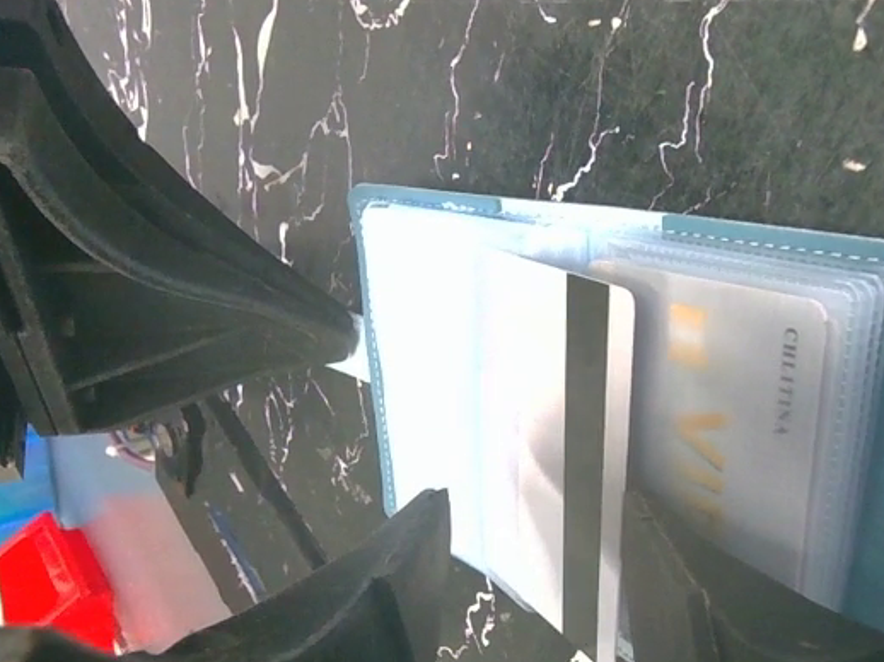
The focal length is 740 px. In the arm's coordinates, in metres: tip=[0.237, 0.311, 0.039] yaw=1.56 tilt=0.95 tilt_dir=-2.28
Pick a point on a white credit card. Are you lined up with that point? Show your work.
White credit card: pixel (557, 319)
Going straight down, the gripper lands at: (586, 482)
Gap right in the image ≈ -0.008 m
Gap up in the image ≈ 0.035 m
Image right, in the arm's axes = (cos(yaw), sin(yaw)) = (cos(1.56), sin(1.56)) = (0.011, 1.000)
Image up, in the arm's axes = (-sin(yaw), cos(yaw)) = (-1.000, 0.011)
Move = gap right * image right + gap up * image up = -0.008 * (0.011, 1.000) + 0.035 * (-1.000, 0.011) = (-0.035, -0.008) m
Goal = tip + move = (0.237, 0.311) + (-0.035, -0.008) = (0.202, 0.303) m
Distance to move = sqrt((-0.035)^2 + (-0.008)^2) = 0.036 m
Lined up (within 0.02 m)? 0.036 >= 0.02, so no
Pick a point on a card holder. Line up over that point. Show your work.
Card holder: pixel (415, 226)
Going straight down, the gripper lands at: (586, 482)
Gap right in the image ≈ -0.060 m
Gap up in the image ≈ 0.050 m
Image right, in the arm's axes = (cos(yaw), sin(yaw)) = (cos(1.56), sin(1.56)) = (0.011, 1.000)
Image up, in the arm's axes = (-sin(yaw), cos(yaw)) = (-1.000, 0.011)
Move = gap right * image right + gap up * image up = -0.060 * (0.011, 1.000) + 0.050 * (-1.000, 0.011) = (-0.051, -0.059) m
Goal = tip + move = (0.237, 0.311) + (-0.051, -0.059) = (0.186, 0.252) m
Distance to move = sqrt((-0.051)^2 + (-0.059)^2) = 0.078 m
Lined up before the move (within 0.02 m)? 0.078 >= 0.02, so no
